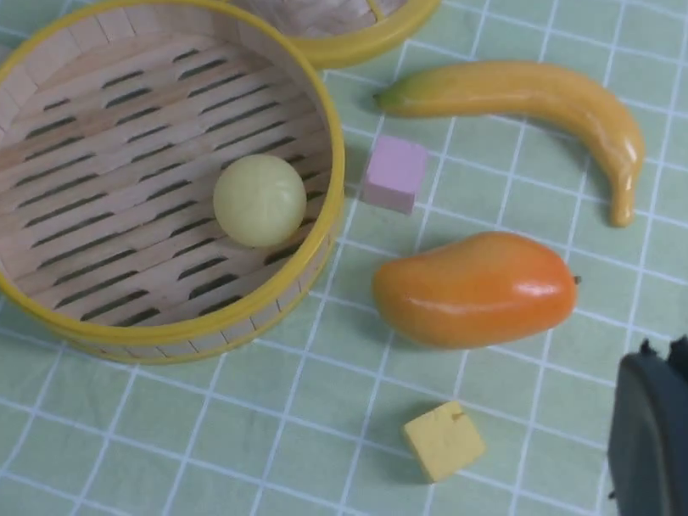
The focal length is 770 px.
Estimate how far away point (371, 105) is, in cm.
53.6
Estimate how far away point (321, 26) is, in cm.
52.9
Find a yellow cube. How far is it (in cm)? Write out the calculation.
Location: (443, 438)
Endpoints: (415, 456), (473, 425)
Span in the image = √((473 − 415)² + (456 − 425)²) = 66 px
Actual span ≈ 3.7 cm
Distance from the camera = focal length × actual span ÷ span in the image = 770 × 3.7 ÷ 66 = 43.2 cm
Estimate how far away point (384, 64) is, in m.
0.545
